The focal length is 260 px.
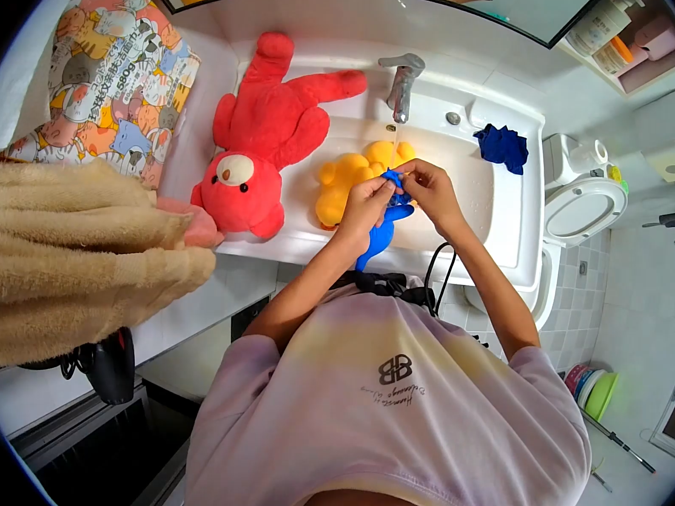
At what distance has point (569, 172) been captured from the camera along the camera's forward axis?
501 millimetres

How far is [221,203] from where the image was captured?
1.492ft

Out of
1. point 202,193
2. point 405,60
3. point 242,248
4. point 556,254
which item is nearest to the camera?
point 405,60

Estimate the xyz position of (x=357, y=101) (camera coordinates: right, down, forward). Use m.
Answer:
(0.043, -0.367, 0.558)

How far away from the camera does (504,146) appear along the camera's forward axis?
0.508m

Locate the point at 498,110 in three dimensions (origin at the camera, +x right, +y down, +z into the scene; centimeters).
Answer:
(39.2, -35.2, 48.4)

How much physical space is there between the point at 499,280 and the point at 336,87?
47.7cm

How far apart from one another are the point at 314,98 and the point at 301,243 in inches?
11.93

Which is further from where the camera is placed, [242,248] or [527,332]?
[242,248]

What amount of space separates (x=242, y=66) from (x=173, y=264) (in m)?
0.568

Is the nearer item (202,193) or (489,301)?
(489,301)

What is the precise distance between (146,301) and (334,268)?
21.8cm

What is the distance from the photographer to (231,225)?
0.484 meters

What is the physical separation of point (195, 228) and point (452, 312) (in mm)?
1175

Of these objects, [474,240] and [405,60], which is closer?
[474,240]

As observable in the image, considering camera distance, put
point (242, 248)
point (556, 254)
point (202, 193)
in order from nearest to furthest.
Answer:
point (202, 193) → point (242, 248) → point (556, 254)

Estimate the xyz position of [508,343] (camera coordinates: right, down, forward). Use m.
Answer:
(0.232, 0.127, 0.287)

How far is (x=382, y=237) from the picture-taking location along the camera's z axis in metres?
0.413

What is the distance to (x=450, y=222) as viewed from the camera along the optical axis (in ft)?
0.982

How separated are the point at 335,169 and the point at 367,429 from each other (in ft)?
1.757

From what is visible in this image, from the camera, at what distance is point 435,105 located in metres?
0.524

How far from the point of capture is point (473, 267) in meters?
0.303

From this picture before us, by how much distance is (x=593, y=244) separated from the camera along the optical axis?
1186mm
